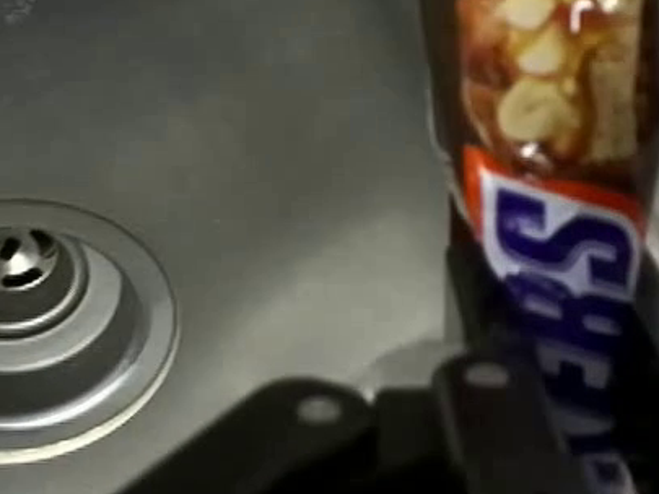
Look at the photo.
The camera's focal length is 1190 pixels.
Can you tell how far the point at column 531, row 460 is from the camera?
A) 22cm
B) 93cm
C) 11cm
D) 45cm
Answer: C
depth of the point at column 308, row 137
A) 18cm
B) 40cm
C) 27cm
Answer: B
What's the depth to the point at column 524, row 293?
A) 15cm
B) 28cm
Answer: A
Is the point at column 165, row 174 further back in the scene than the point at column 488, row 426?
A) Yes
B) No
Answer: A
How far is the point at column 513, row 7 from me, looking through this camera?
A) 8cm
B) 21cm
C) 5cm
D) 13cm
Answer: D
